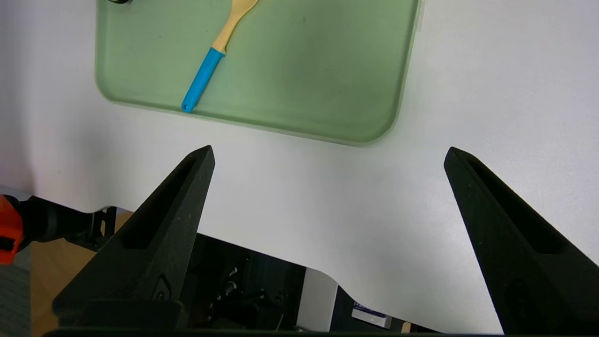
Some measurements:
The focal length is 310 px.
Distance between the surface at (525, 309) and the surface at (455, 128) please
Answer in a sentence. I get 0.228 metres.
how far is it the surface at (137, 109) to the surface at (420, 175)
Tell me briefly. About 0.346 metres, straight-line.
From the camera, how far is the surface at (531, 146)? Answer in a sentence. The surface at (531, 146) sits about 0.261 metres away.
